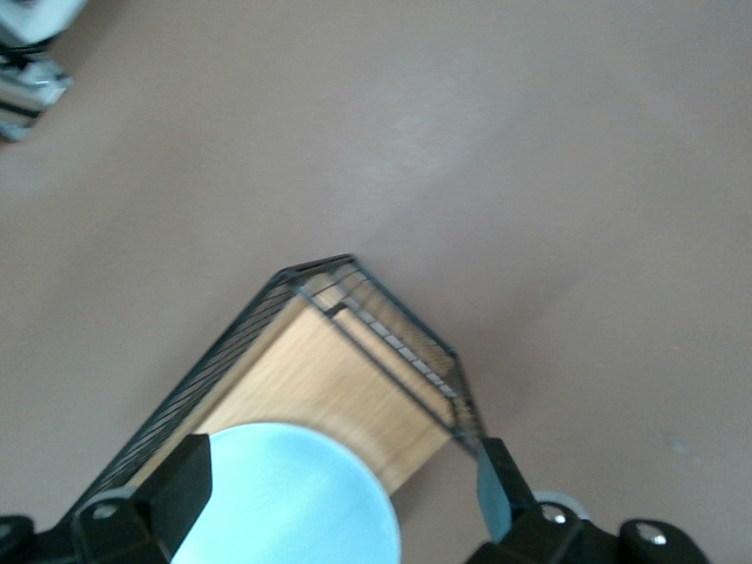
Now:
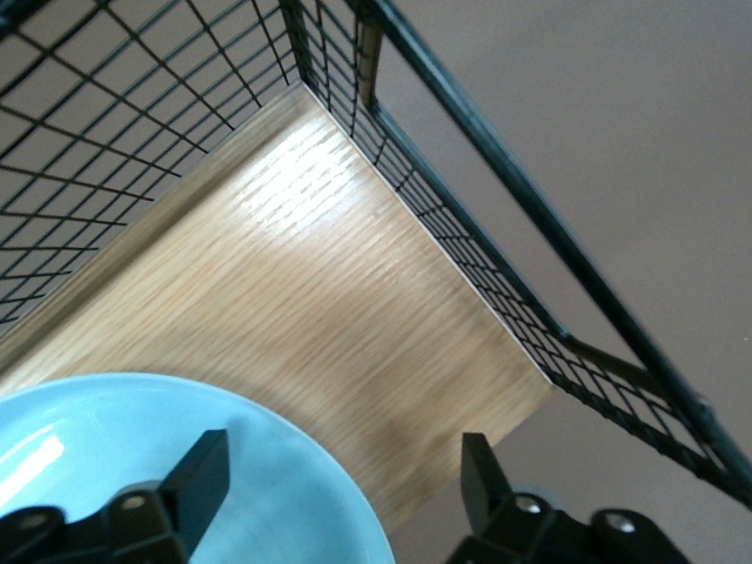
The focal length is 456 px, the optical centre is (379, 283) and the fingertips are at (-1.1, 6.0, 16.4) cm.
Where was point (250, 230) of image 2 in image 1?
[302, 351]
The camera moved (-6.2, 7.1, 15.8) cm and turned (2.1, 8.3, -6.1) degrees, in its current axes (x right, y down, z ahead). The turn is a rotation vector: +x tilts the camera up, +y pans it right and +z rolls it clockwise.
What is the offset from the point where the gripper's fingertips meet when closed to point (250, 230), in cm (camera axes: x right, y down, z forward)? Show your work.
In image 1: (302, 351)
Lens distortion: small
Without the rotation = (302, 351) rotated by (-2.1, -8.3, 6.1) degrees = (223, 358)
Shift in y = 358 - 230 = 128 px
Pixels from centre = 358 - 283 = 75 px
Depth = (focal length * move down - pixels from centre * move ahead) / shift = (456 * 7.1 - 75 * 15.8) / 128 = (3237.6 - 1185) / 128 = 2052.6 / 128 = 16.0 cm
Right of the camera = (x - centre x) * depth / focal length = (250 - 379) * 16.0 / 456 = -4.5 cm
Down from the camera = (y - centre y) * depth / focal length = (230 - 283) * 16.0 / 456 = -1.9 cm
Offset = (right, down, depth) - fingertips = (-4.5, -1.9, 16.0) - (-1.1, 6.0, 16.4) = (-3.4, -7.9, -0.4) cm
Is that point where the fingertips would close? no
